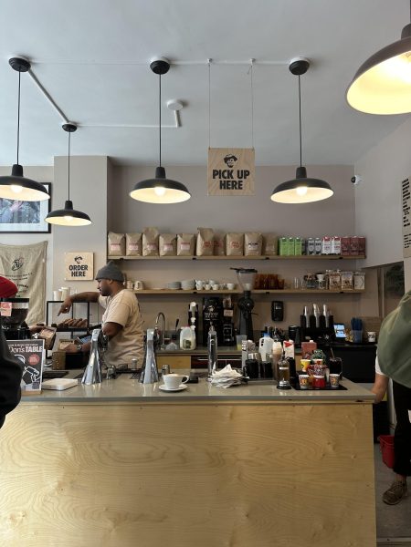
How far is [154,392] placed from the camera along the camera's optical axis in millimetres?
2258

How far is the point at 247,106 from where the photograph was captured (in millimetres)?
3717

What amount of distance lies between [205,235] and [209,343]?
2452 millimetres

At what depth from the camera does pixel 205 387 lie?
2342 millimetres

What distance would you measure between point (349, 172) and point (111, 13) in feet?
12.5

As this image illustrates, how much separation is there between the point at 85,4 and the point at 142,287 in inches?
127

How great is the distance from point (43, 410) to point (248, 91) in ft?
9.87

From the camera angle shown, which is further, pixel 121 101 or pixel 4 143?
pixel 4 143

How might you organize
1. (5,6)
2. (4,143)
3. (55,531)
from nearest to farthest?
(55,531) < (5,6) < (4,143)

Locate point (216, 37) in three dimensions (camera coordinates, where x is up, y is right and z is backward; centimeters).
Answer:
(168, 8, -278)

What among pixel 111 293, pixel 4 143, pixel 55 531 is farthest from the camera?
pixel 4 143

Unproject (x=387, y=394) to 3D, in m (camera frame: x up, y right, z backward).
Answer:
(-1.37, 2.06, -4.40)

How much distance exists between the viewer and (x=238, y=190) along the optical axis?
331 centimetres

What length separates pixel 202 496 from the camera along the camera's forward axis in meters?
2.11

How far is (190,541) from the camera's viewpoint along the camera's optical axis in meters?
2.09

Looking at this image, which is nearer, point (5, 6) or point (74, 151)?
point (5, 6)

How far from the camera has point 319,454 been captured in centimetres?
213

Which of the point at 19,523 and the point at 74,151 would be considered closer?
the point at 19,523

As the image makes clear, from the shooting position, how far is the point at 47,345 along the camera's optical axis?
2.99m

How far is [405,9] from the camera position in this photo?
97.8 inches

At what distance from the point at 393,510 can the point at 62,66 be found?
13.9 feet

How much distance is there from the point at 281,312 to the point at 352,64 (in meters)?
2.98

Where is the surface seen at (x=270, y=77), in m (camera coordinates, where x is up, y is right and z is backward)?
(1.64, 0.55, -3.26)
